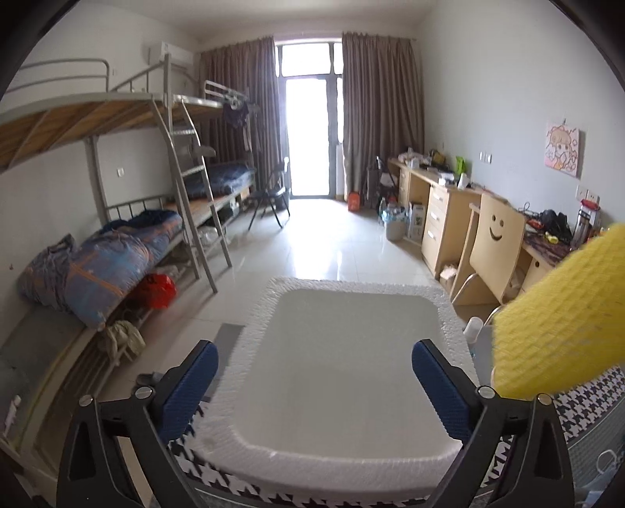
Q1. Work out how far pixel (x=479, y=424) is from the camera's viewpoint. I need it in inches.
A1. 1.9 inches

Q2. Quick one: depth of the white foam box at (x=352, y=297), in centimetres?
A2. 21.2 centimetres

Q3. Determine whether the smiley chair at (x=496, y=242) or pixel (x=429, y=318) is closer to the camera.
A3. pixel (x=429, y=318)

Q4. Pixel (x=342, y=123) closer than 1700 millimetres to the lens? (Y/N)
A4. N

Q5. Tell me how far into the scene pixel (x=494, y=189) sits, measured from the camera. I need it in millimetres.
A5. 1481 millimetres

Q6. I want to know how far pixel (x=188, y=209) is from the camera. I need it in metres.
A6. 1.358 metres

